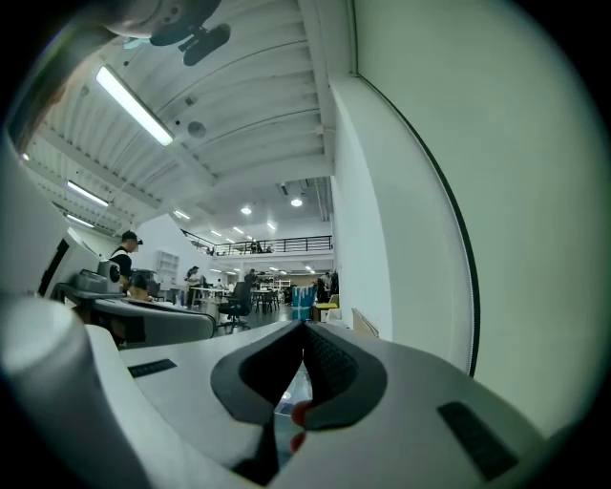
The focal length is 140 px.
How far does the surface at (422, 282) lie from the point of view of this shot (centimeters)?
26.4

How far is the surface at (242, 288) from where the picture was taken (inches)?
106.5

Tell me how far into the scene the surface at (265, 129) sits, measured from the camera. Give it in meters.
1.441

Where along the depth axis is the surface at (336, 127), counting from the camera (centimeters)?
123.2

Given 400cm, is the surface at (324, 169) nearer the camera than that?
Yes

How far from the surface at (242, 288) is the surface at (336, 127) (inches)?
119.4

